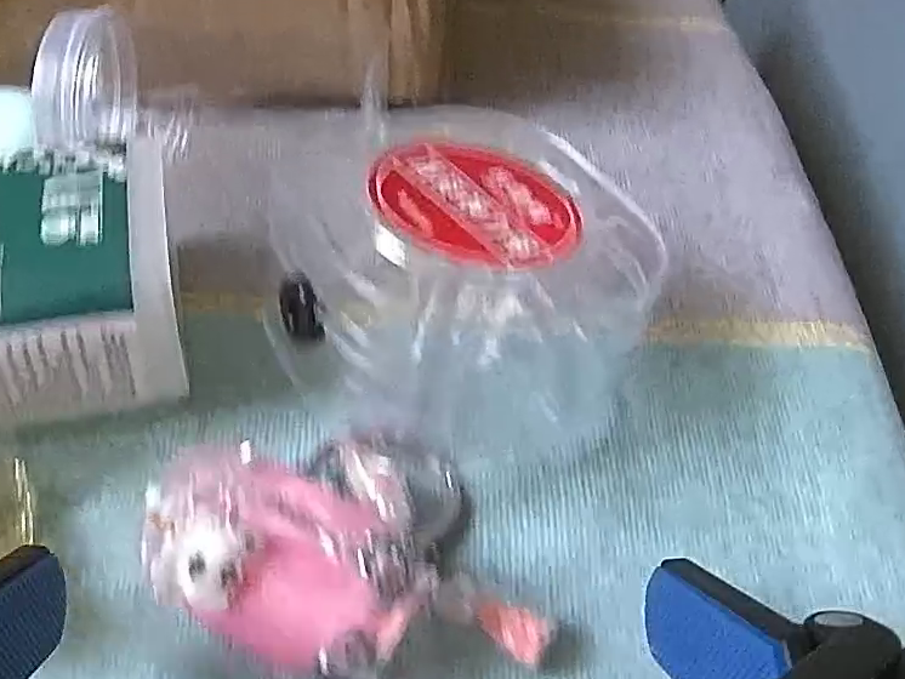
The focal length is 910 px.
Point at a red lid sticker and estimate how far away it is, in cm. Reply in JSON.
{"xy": [466, 205], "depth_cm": 18.0}
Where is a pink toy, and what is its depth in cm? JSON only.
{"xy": [318, 577], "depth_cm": 15.5}
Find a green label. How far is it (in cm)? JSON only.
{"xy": [22, 238], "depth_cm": 18.2}
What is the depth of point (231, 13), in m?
0.246
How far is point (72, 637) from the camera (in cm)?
16.9
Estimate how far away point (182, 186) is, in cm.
25.3
